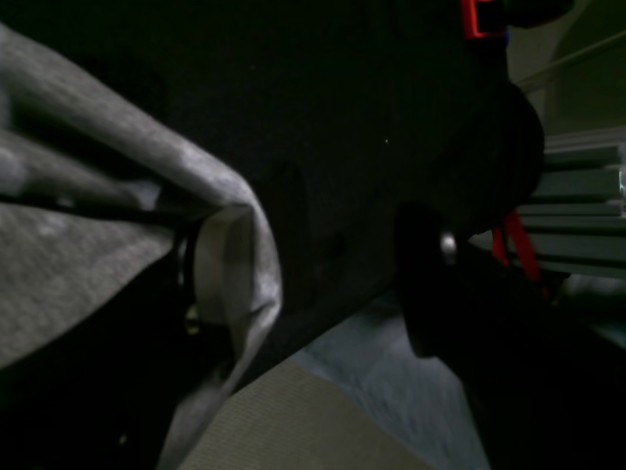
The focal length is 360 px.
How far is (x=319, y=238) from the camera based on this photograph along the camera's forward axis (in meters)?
0.19

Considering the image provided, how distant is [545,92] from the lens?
1.43 meters

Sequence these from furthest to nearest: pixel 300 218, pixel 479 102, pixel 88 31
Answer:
pixel 479 102 → pixel 300 218 → pixel 88 31

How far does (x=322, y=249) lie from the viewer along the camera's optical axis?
0.623 feet

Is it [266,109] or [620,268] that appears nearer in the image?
[266,109]

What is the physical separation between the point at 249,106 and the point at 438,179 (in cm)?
14.0

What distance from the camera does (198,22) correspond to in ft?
0.48

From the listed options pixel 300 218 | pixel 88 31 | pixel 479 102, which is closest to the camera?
pixel 88 31

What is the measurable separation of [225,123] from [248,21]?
4.7cm

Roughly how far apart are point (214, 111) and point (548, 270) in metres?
0.31

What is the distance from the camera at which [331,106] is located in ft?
0.62

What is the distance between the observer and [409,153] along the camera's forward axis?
224 millimetres

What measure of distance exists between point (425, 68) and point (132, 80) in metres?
0.17

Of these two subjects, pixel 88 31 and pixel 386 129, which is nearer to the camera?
pixel 88 31

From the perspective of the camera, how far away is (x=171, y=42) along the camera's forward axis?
0.465 ft

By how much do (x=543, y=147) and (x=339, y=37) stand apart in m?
0.19

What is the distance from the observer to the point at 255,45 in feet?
0.54

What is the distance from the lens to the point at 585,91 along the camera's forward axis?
1.44 meters

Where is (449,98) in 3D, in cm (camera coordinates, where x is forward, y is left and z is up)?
(24.2, -9.3, 9.2)

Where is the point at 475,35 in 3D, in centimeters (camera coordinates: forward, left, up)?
(24.5, -11.2, 13.6)

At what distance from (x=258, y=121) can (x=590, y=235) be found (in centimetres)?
27.2

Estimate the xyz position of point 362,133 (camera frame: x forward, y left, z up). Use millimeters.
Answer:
(203, -28, 57)

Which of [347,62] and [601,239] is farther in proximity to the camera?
[601,239]
